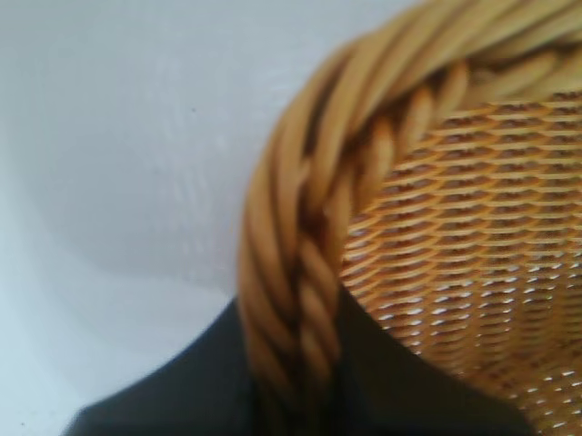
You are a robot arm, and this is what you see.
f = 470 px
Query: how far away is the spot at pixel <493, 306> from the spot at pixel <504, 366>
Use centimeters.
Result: 3.1 centimeters
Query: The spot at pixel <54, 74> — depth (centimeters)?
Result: 15.8 centimeters
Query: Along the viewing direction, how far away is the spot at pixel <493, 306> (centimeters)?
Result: 18.6 centimeters
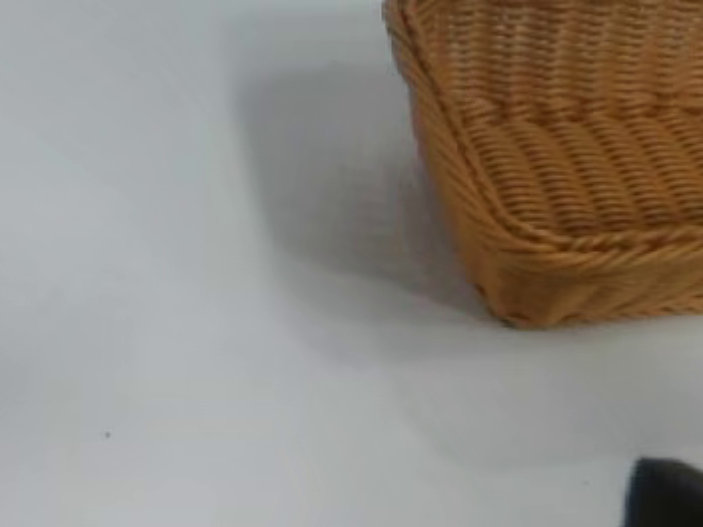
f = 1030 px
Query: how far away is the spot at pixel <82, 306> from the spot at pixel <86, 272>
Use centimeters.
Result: 2.0 centimeters
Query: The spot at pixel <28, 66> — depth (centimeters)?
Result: 56.1 centimeters
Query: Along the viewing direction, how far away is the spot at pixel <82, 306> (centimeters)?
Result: 45.8 centimeters
